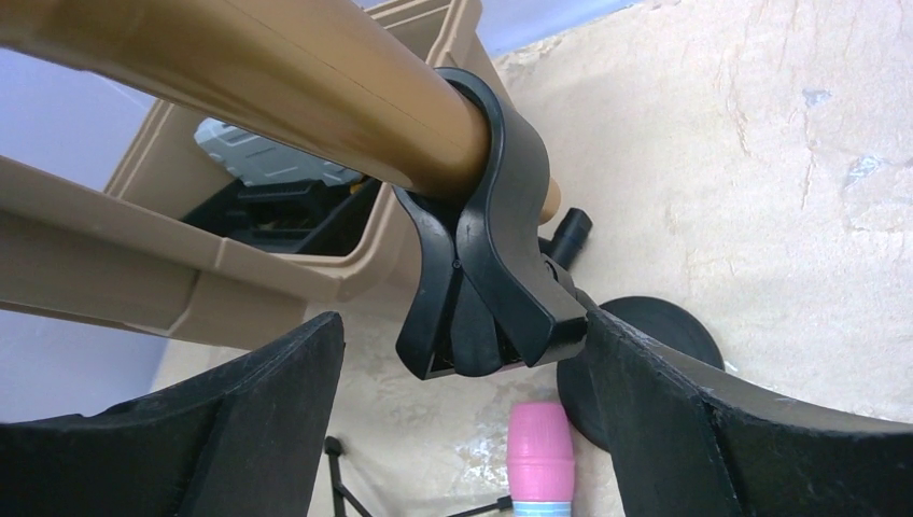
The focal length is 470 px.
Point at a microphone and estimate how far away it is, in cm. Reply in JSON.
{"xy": [541, 449], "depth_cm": 29.6}
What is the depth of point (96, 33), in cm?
7.6
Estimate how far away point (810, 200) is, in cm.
31.6
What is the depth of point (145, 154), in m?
0.527
